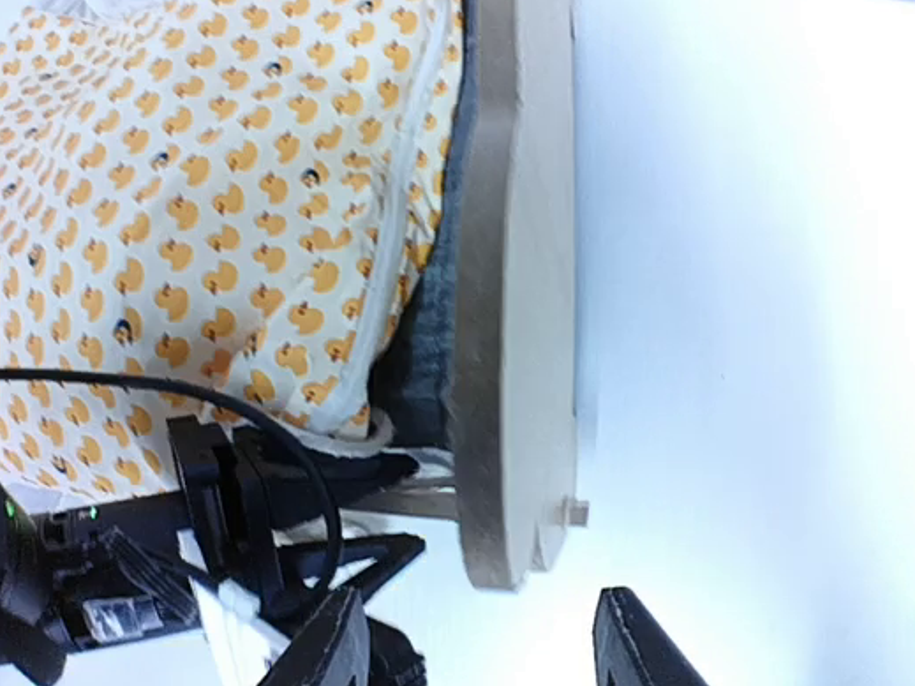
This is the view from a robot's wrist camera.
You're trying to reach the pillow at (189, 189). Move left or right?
left
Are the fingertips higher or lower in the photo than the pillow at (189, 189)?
lower
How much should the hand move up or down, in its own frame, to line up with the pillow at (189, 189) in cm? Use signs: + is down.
-2.5
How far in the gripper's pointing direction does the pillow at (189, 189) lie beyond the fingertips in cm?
19.3
